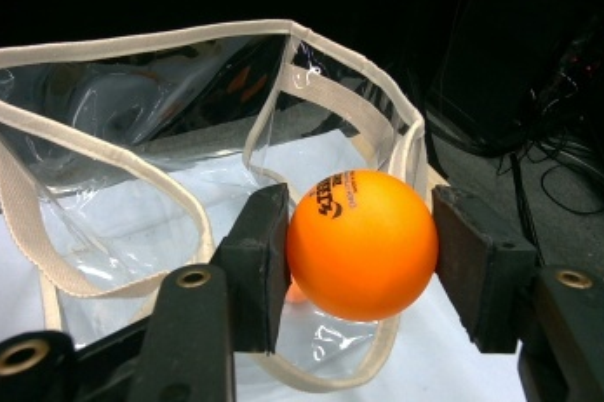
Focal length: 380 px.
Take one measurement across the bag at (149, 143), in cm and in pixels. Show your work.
Real size ≈ 24.6 cm
Edges: (2, 209), (355, 53)
Size in the image = √((355 − 2)² + (209 − 53)²) = 386 px
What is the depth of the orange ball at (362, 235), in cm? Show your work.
Real size ≈ 3.7 cm
Edges: (362, 171), (362, 321)
Size in the image = 321 − 171 = 150 px
Depth = focal length × real size ÷ size in the image = 380 × 3.7 ÷ 150 = 9.4 cm
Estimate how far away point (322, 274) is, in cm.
8.9
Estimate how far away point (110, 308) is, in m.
0.317
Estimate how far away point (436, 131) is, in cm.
163.6
